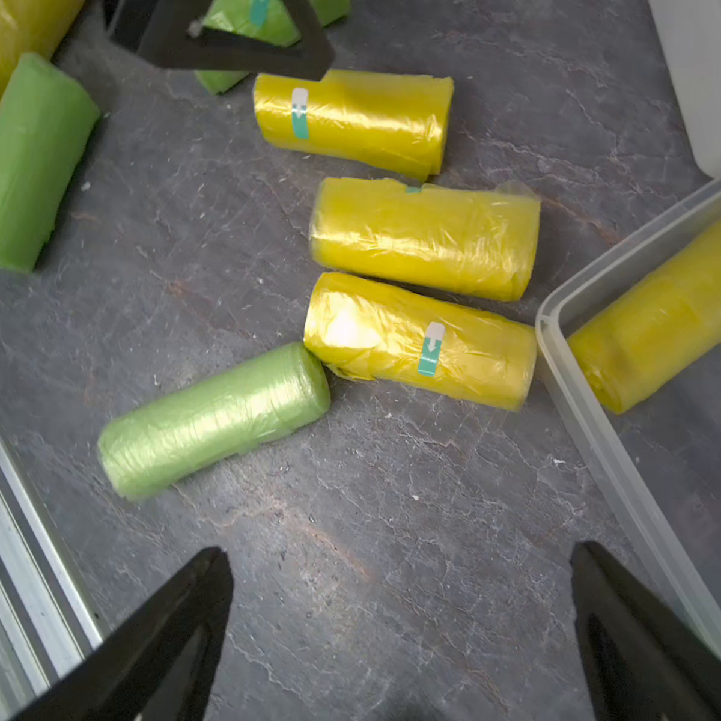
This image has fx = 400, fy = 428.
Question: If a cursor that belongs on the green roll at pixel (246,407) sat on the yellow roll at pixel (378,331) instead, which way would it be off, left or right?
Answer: right

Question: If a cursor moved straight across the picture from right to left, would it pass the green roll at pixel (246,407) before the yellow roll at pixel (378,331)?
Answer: no

